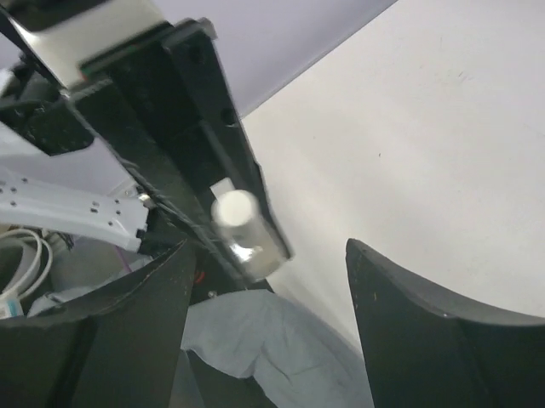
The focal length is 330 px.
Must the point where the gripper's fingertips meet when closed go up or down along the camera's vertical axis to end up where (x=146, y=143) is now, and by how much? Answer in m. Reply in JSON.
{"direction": "up", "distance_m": 0.049}

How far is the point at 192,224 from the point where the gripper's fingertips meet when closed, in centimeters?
4.7

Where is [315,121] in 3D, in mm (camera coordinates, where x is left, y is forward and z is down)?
(-82, 646, -170)

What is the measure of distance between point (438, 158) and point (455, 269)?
0.178m

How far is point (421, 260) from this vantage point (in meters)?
0.447

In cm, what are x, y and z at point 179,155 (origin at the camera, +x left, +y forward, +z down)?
(5.5, 19.2, -3.1)

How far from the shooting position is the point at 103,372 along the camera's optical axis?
70 millimetres

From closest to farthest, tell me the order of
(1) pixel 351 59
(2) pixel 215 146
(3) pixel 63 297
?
(2) pixel 215 146 < (3) pixel 63 297 < (1) pixel 351 59

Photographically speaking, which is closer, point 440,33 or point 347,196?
point 347,196

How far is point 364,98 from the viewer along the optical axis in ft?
2.055

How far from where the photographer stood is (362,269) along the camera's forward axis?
12.1 cm

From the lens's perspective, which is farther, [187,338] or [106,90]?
[187,338]

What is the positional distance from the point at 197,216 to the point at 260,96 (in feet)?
2.255

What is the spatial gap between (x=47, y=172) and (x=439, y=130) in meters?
0.737

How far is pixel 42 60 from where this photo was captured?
148mm

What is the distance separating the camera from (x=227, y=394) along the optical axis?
1.475 feet

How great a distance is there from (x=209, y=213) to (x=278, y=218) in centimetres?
39.6

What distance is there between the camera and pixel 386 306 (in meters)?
0.097

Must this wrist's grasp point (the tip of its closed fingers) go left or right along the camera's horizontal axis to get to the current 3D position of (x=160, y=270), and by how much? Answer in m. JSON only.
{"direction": "left", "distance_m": 0.035}

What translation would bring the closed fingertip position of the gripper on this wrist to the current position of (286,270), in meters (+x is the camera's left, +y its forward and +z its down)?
(-0.021, 0.366, 0.079)

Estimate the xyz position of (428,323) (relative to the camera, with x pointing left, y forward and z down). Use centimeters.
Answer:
(-3.3, 7.0, 2.5)

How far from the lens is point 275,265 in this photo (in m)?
0.172

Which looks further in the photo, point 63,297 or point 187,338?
point 63,297

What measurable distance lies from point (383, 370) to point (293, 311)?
355 millimetres

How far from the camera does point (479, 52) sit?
1.889ft

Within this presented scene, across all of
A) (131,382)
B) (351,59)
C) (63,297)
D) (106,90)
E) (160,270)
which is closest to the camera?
(131,382)

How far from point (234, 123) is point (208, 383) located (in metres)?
0.422
